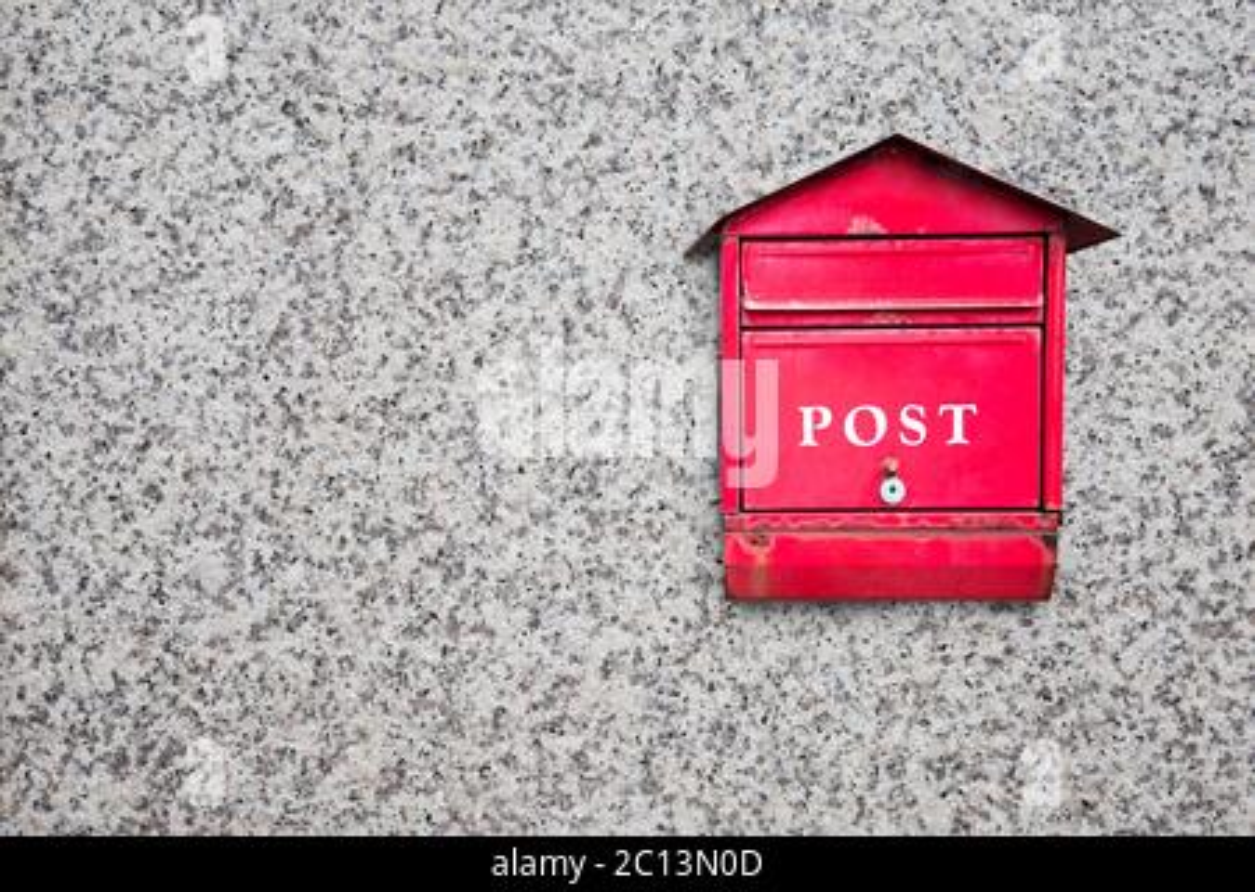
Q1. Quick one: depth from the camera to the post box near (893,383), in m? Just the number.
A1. 1.27

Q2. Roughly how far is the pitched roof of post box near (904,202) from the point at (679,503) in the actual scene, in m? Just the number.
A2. 0.33

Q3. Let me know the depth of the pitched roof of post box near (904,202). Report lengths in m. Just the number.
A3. 1.27

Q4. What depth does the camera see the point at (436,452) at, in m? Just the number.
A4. 1.39

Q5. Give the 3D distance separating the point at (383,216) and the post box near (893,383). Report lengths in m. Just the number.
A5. 0.47

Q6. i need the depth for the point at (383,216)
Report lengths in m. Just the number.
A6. 1.39

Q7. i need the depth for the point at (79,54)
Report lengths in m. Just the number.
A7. 1.39

